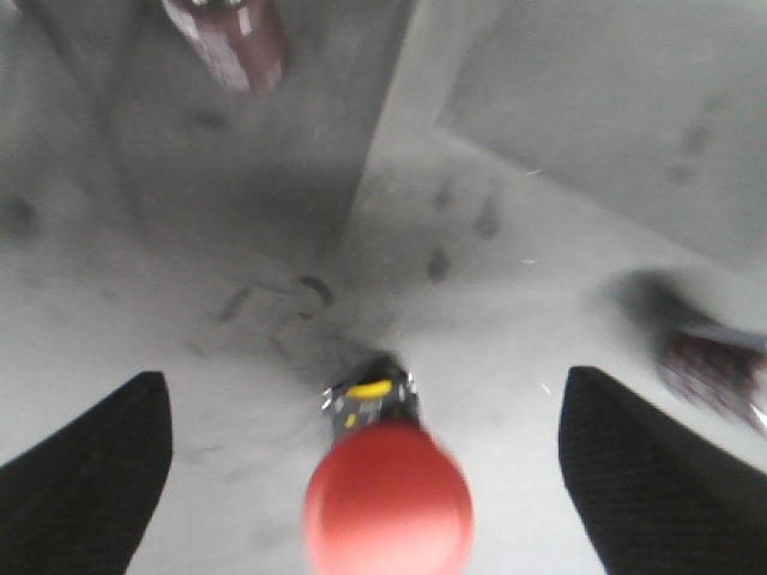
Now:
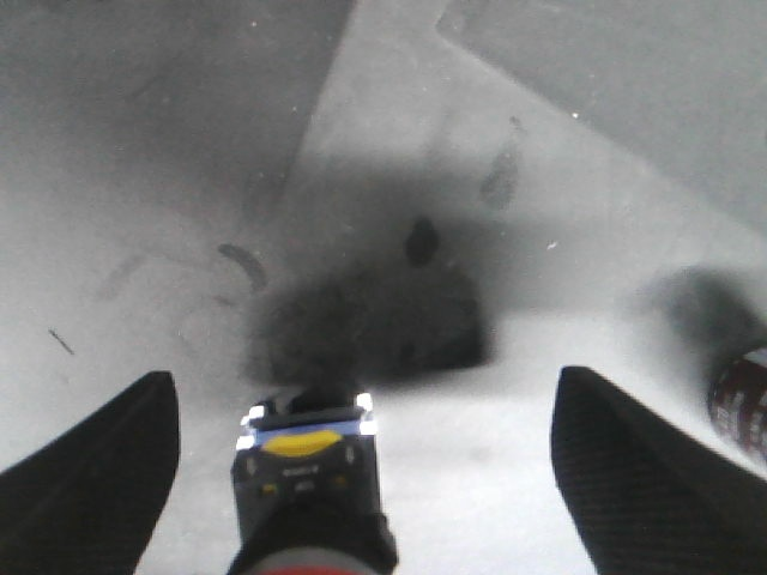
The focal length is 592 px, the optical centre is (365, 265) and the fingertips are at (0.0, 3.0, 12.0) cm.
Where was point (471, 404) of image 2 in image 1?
[486, 381]
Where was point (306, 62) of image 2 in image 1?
[350, 155]
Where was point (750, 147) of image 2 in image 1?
[660, 185]
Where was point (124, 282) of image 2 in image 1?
[238, 307]
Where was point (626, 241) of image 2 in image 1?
[581, 254]
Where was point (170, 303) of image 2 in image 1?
[269, 319]
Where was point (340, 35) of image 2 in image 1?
[371, 136]
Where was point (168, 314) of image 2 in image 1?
[268, 327]
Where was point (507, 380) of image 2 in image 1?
[509, 360]
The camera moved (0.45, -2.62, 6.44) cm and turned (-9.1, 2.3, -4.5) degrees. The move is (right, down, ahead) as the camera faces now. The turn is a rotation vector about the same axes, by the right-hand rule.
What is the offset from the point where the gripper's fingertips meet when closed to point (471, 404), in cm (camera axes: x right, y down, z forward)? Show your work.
Same point in image 1: (486, 381)
Lens distortion: small
With the camera's turn undone = (486, 381) rotated by (9.1, -2.3, 4.5) degrees = (454, 293)
Disparity in y = 293 - 404 = -111 px
Pixels from centre = 293 - 265 = 28 px
Depth = (focal length × move down - pixels from centre × move ahead) / disparity = (592 × (-2.62) - 28 × 6.44) / (-111) = (-1551.04 - 180.32) / (-111) = -1731.36 / (-111) = 15.6 cm
Right of the camera = (x - centre x) × depth / focal length = (471 - 365) × 15.6 / 592 = 2.8 cm
Down from the camera = (y - centre y) × depth / focal length = (404 - 265) × 15.6 / 592 = 3.7 cm
Offset = (right, down, depth) - fingertips = (2.8, 3.7, 15.6) - (0.0, 3.0, 12.0) = (2.8, 0.7, 3.6) cm
Would closing now pinch that exact spot? no
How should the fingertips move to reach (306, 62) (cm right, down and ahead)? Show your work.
Same point in image 1: (350, 155)
Lens distortion: small
With the camera's turn undone = (350, 155) rotated by (9.1, -2.3, 4.5) degrees = (338, 52)
Disparity in x = 338 - 306 = 32 px
Pixels from centre = 338 - 365 = -27 px
Depth = (focal length × move right - pixels from centre × move ahead) / disparity = (592 × 0.45 - (-27) × 6.44) / 32 = (266.4 - (-173.88)) / 32 = 440.28 / 32 = 13.8 cm
Right of the camera = (x - centre x) × depth / focal length = (306 - 365) × 13.8 / 592 = -1.4 cm
Down from the camera = (y - centre y) × depth / focal length = (62 - 265) × 13.8 / 592 = -4.7 cm
Offset = (right, down, depth) - fingertips = (-1.4, -4.7, 13.8) - (0.0, 3.0, 12.0) = (-1.4, -7.7, 1.8) cm
Would closing now pinch that exact spot? no
